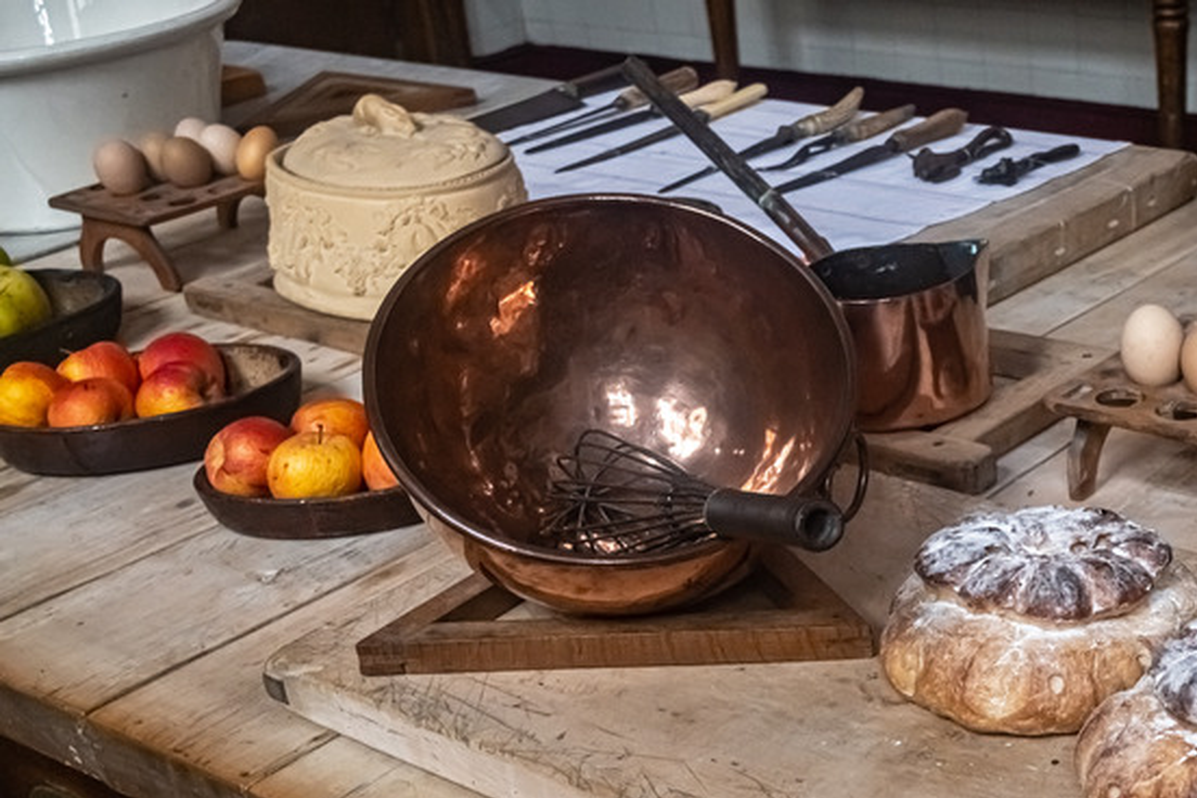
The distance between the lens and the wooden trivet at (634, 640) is 183.8 cm.
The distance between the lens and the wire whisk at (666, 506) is 185.0 cm.
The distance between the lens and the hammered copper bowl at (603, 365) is 198.1 cm.
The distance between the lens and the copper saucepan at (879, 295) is 217.8 cm.
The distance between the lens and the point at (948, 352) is 213.3 cm.
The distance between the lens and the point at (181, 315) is 262.0 cm.
